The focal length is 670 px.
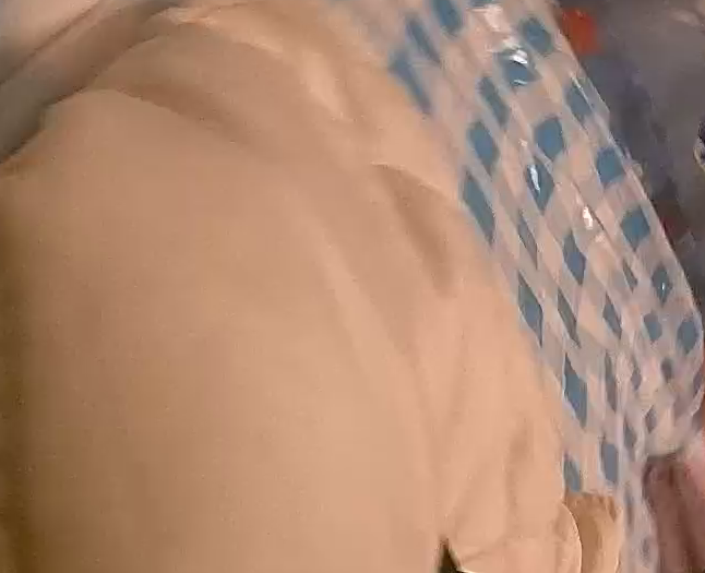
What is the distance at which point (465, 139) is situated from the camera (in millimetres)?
561

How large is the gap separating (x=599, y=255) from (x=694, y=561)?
45.9 centimetres

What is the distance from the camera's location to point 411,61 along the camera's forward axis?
50.4cm

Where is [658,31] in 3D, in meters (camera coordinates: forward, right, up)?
(1.052, 0.553, 0.459)

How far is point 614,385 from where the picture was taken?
77.0cm

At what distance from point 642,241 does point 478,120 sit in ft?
1.591

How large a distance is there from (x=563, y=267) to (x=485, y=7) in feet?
1.033

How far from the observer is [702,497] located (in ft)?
2.860

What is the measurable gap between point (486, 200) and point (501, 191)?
0.260 ft

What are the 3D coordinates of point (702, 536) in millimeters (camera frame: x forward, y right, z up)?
(839, 523, -344)

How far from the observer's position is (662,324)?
0.988 m

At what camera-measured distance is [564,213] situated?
2.583 ft

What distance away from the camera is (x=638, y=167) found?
4.092 feet

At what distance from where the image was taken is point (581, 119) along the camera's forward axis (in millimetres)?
871

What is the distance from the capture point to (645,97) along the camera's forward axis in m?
1.153

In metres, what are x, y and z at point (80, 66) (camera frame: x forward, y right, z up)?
(0.171, -0.074, 0.063)
